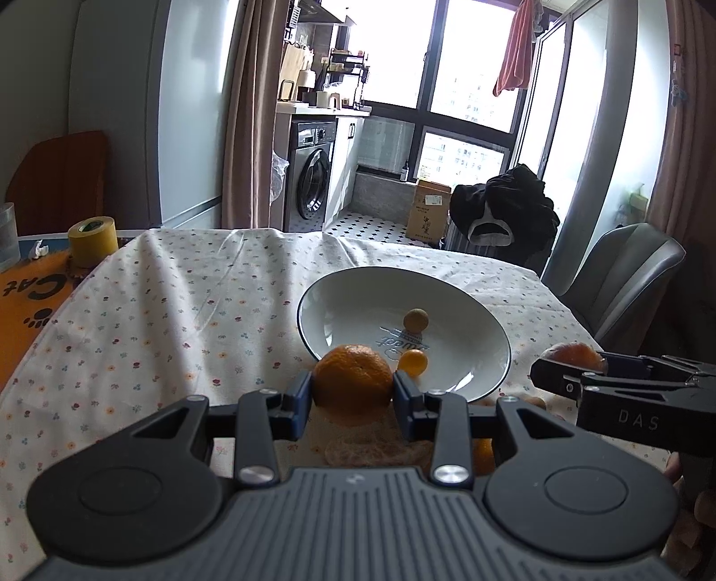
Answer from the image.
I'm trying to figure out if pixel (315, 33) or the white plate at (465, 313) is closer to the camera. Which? white plate at (465, 313)
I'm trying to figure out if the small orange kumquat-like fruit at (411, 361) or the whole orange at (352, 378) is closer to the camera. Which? whole orange
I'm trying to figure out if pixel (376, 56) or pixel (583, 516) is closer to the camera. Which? pixel (583, 516)
